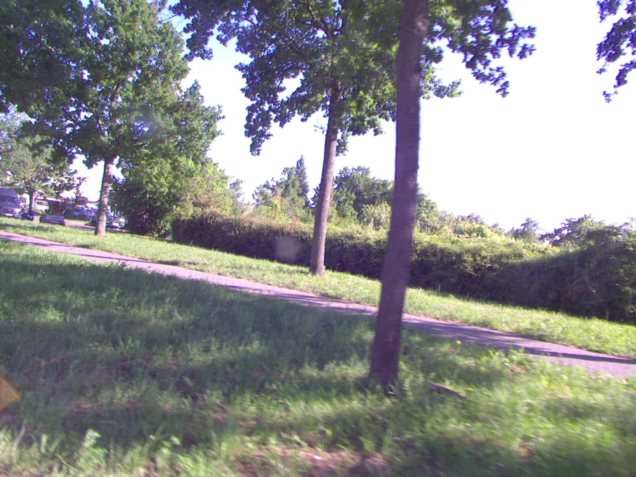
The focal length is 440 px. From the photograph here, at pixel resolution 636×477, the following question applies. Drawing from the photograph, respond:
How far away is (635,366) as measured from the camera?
6299mm

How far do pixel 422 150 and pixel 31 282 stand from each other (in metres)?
6.36

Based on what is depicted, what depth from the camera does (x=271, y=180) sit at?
213 ft

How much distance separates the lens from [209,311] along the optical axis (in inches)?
245

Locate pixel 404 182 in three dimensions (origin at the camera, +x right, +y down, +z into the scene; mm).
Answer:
(740, -458, 3700)

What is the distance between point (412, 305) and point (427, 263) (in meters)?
6.90

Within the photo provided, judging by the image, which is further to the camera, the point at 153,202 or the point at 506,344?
the point at 153,202

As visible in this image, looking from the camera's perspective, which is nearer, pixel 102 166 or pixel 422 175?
pixel 422 175

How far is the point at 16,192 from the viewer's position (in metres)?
46.3

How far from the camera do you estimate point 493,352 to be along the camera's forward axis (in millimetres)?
5845

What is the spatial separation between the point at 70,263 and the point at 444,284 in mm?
11358

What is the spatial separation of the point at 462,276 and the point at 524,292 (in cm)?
209

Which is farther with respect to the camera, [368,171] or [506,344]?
[368,171]

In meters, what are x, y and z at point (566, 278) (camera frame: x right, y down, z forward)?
(7.74, 1.19, 13.20)

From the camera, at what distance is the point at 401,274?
12.3 feet

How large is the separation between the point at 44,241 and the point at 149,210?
15.7 metres

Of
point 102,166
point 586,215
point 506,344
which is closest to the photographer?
point 506,344

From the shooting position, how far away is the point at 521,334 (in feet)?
25.9

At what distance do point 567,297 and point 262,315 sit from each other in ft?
34.0

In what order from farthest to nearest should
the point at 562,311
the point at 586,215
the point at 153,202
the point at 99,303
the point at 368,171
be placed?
the point at 368,171, the point at 586,215, the point at 153,202, the point at 562,311, the point at 99,303

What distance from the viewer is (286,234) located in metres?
22.3

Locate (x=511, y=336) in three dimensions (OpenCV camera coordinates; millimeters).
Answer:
(3462, 1691, 7603)

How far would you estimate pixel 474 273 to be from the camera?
1473 cm
